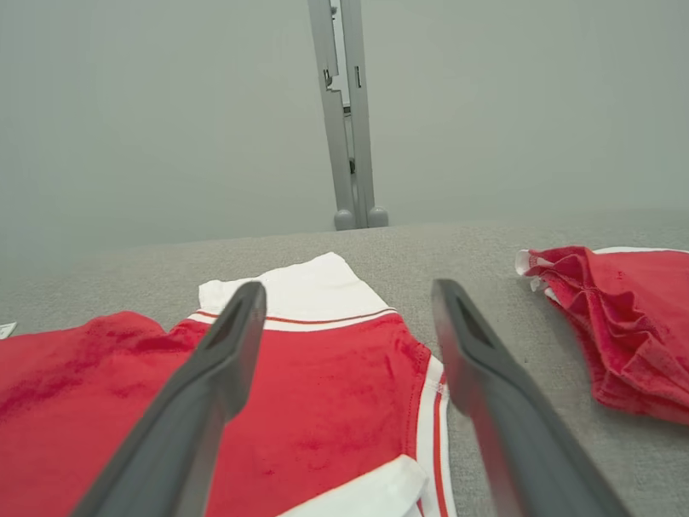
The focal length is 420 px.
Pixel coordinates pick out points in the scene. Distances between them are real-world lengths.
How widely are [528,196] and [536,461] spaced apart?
835 millimetres

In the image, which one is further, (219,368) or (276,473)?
(276,473)

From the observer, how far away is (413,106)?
29.55 inches

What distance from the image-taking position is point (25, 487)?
0.226 m

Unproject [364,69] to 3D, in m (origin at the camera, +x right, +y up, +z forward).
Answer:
(0.035, 0.328, 0.725)

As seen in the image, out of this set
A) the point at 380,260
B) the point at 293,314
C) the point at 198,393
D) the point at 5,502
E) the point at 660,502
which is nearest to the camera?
the point at 198,393

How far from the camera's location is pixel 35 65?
0.737 m

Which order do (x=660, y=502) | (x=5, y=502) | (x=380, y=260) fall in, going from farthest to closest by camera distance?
(x=380, y=260)
(x=5, y=502)
(x=660, y=502)

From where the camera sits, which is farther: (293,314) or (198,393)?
(293,314)

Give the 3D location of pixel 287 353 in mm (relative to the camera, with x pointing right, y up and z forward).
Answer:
(-40, -66, 291)

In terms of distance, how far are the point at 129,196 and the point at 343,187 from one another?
449 mm

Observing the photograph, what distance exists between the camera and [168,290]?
1.303ft

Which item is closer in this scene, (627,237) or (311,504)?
(311,504)

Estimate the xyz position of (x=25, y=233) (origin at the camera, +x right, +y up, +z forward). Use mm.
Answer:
(-723, 56, 916)

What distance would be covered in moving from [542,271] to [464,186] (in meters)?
0.542

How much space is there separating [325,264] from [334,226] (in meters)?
0.481

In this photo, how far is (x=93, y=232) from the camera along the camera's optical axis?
35.83 inches

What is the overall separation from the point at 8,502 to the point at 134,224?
0.758m

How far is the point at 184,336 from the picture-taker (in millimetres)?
314

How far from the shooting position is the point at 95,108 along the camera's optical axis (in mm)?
774

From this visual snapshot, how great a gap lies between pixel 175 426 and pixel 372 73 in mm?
751

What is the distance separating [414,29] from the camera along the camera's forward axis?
68.9cm

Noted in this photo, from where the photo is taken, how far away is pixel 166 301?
37.7 centimetres
